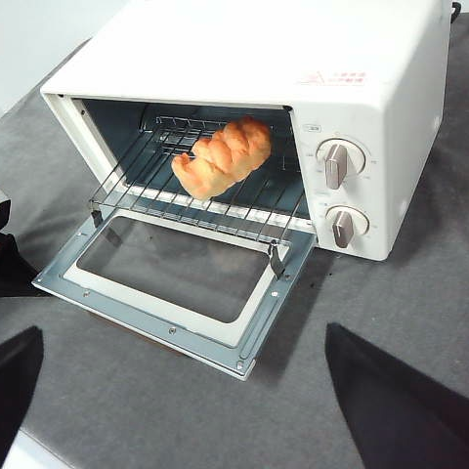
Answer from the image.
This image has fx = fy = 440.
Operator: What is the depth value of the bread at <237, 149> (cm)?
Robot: 44.1
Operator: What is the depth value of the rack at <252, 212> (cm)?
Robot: 47.5
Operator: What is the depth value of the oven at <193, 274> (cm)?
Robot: 51.0
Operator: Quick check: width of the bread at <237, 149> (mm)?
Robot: 54
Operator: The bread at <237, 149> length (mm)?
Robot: 104
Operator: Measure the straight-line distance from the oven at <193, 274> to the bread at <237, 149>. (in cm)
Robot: 15.5
